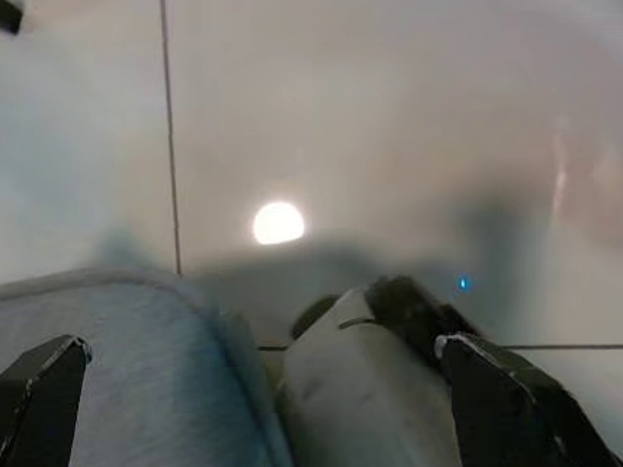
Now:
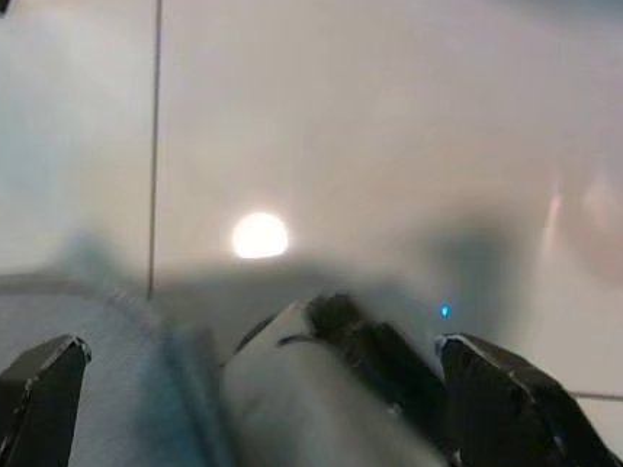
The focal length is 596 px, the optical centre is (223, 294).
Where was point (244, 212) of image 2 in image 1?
[263, 201]
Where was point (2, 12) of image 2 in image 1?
[14, 31]
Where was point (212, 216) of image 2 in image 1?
[232, 208]
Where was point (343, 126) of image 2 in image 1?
[350, 112]
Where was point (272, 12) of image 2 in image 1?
[273, 7]
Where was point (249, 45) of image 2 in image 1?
[253, 42]
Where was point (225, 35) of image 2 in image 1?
[230, 34]
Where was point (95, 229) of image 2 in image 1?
[121, 230]
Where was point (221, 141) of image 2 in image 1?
[234, 136]
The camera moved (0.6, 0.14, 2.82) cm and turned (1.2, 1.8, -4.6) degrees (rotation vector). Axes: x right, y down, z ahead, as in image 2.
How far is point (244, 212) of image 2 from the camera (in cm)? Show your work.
In image 1: (263, 201)
Lens distortion: small
Corrected for the turn = (263, 201) rotated by (-1.2, -1.8, 4.6) degrees = (251, 217)
Disparity in x = 251 − 244 = 7 px, too small to triangulate
Depth by eye ≈ 53.0 cm
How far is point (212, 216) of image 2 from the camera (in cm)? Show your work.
In image 1: (232, 208)
Lens distortion: small
Corrected for the turn = (232, 208) rotated by (-1.2, -1.8, 4.6) degrees = (220, 221)
Disparity in x = 220 − 212 = 8 px, too small to triangulate
Depth by eye ≈ 53.8 cm
